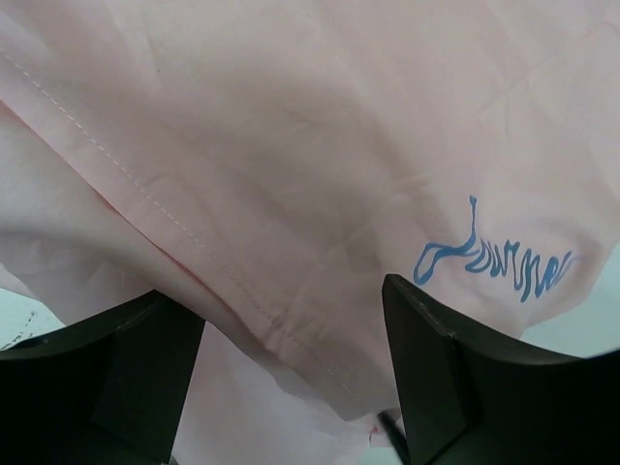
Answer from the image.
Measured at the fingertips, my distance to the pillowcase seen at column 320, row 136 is 5.5 cm.
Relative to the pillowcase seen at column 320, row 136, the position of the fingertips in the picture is lower.
